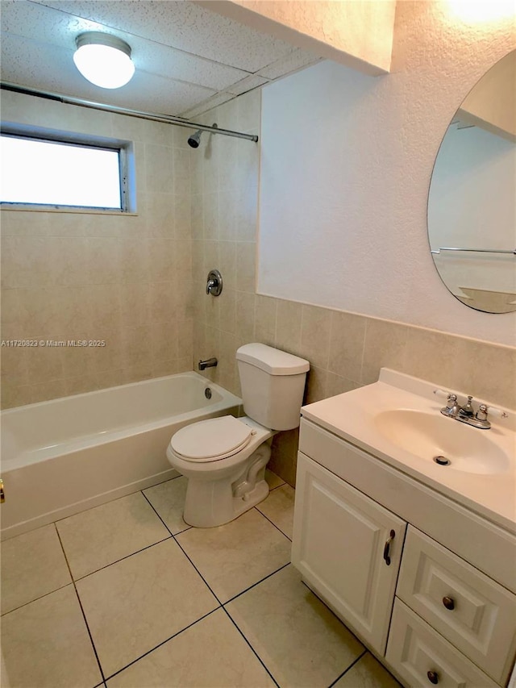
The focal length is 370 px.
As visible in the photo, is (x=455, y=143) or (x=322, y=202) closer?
(x=455, y=143)

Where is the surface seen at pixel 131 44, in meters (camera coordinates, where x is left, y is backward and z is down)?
(0.52, -1.55, -1.24)

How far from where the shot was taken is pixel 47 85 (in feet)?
6.57

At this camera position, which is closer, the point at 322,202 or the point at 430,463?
the point at 430,463

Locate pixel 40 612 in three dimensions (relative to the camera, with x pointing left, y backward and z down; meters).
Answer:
(0.83, -1.42, 1.02)

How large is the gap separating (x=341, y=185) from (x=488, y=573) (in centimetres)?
144

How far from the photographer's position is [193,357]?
9.77 feet

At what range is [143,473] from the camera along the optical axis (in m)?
2.14

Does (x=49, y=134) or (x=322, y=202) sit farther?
(x=49, y=134)

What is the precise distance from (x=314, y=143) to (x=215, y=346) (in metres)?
1.44

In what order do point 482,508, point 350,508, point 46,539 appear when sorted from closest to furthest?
point 482,508, point 350,508, point 46,539

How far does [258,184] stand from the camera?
2061 mm

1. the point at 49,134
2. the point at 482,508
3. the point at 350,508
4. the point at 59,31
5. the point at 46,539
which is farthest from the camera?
the point at 49,134

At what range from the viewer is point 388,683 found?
1226 mm

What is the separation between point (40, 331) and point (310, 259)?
1.72 meters

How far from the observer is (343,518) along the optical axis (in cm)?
121

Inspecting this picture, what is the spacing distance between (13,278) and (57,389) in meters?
0.74

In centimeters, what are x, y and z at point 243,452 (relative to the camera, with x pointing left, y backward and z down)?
(7, -181, 52)

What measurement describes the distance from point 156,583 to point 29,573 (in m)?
0.55

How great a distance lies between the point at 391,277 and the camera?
1.48 metres

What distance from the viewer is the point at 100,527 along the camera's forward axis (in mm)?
1859

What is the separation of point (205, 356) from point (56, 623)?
174 cm

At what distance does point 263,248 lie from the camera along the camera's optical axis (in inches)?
82.5
